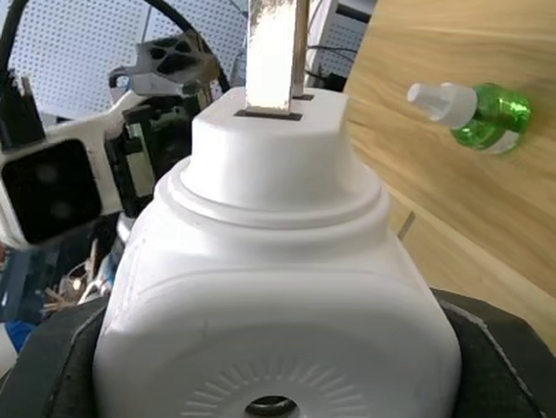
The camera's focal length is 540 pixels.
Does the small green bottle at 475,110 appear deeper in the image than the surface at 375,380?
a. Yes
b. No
a.
